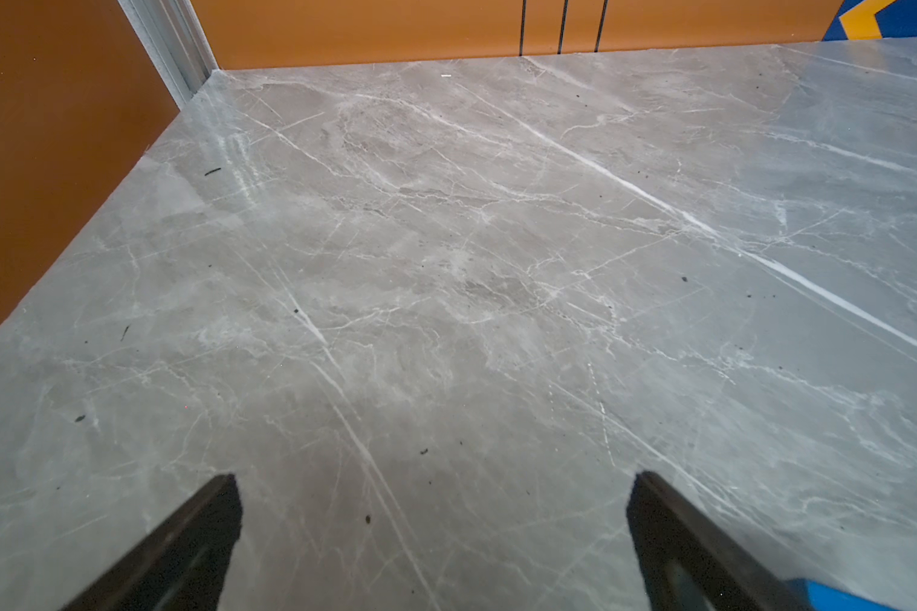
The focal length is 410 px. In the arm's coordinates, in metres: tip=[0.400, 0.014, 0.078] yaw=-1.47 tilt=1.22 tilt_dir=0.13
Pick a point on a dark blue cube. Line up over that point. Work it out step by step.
Dark blue cube: at (867, 606)
Where the gripper would land: (444, 556)
Error right in the picture ~ 0.109 m
Error up in the picture ~ -0.016 m
Picture right, in the arm's axes = (cos(yaw), sin(yaw)) = (cos(-1.47), sin(-1.47)) = (0.101, -0.995)
Picture up, in the arm's axes = (-sin(yaw), cos(yaw)) = (0.995, 0.101)
Move = error right * picture right + error up * picture up = 0.109 * (0.101, -0.995) + (-0.016) * (0.995, 0.101) = (-0.005, -0.110) m
New position = tip + move = (0.400, 0.014) + (-0.005, -0.110) = (0.395, -0.096) m
Distance to move = sqrt((-0.005)**2 + (-0.110)**2) = 0.110 m
Lined up already (within 0.02 m)? 0.110 >= 0.02, so no
